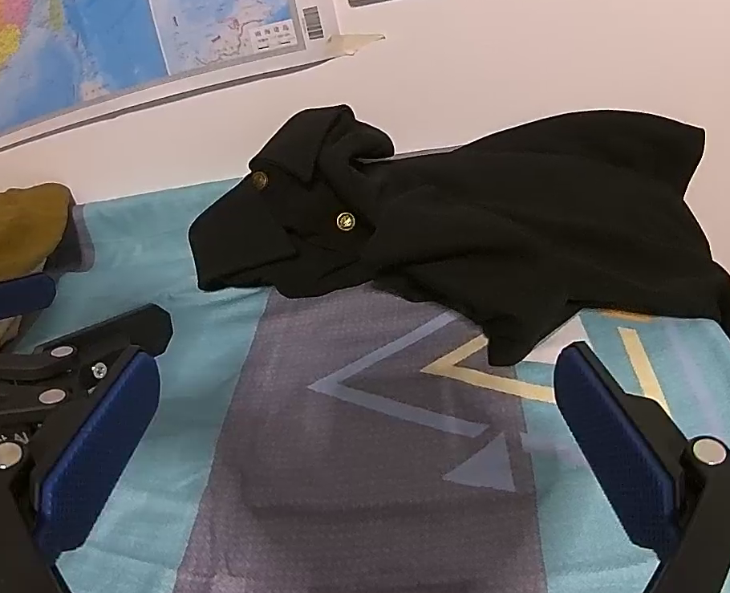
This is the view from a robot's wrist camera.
what is distance of the surface at (x=719, y=4) to the camera
In centimetres, please.
28.6 cm.
Distance between the surface at (x=626, y=5) and the surface at (x=405, y=99) please
In centimetres, please.
21.2 cm.
Depth of the surface at (x=405, y=99) from the viewer, in centimetres?
40.7 cm.
What's farther from the viewpoint: the surface at (x=616, y=80) or the surface at (x=18, y=566)?
The surface at (x=616, y=80).
The surface at (x=68, y=22) is how far from the camera, in centimetres?
37.1 cm.
camera to the surface at (x=626, y=5) distance pls
In centimetres, please.
30.9 cm.
